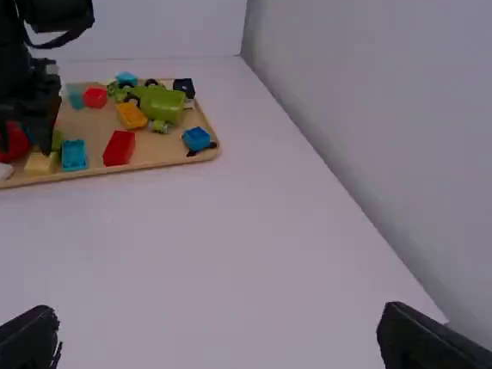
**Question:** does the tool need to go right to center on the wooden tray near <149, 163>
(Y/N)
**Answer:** N

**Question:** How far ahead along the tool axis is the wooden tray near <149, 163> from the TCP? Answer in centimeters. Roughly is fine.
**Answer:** about 40cm

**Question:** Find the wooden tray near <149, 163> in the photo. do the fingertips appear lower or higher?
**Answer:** lower

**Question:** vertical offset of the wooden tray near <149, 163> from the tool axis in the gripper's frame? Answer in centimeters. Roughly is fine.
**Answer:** down: 10cm

